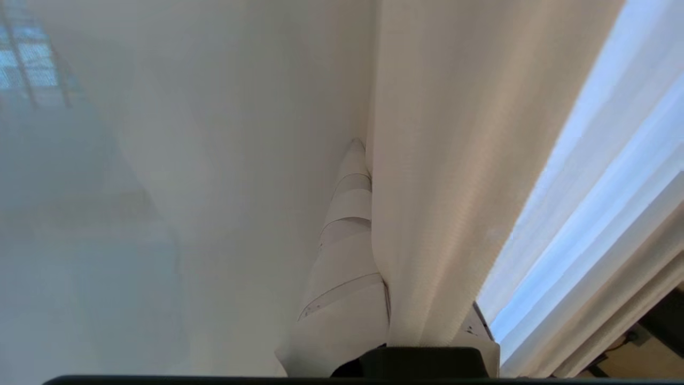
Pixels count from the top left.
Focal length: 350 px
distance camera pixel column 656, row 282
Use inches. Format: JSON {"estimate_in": 38.3}
